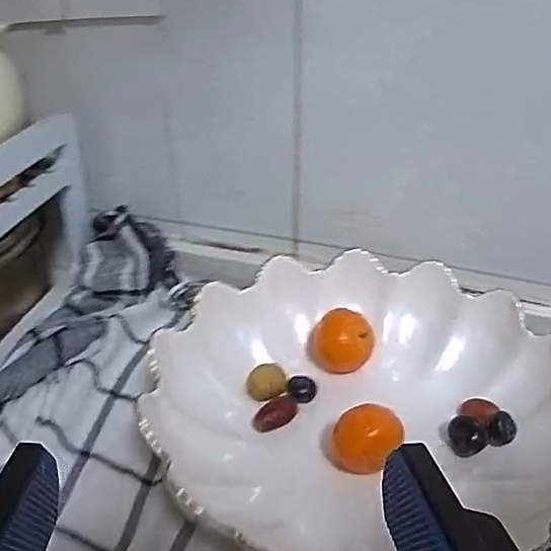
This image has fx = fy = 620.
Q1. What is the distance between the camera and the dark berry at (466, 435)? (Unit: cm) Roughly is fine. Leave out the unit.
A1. 37

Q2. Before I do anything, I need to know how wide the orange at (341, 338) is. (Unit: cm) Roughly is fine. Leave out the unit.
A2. 5

